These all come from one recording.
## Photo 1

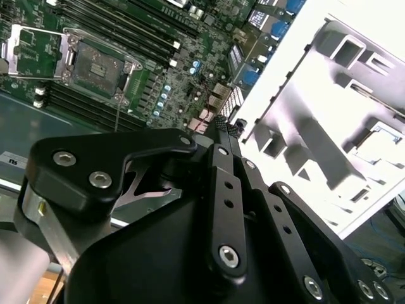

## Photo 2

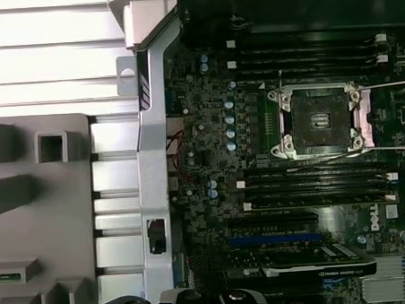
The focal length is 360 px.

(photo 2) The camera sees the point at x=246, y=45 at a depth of 35.1 centimetres.
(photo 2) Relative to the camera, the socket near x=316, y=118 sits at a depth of 35.8 centimetres.
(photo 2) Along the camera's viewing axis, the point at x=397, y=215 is 36.9 centimetres out.
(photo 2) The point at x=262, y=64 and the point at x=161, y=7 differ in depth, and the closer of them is the point at x=161, y=7.
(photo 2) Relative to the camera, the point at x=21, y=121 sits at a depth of 35.8 centimetres.
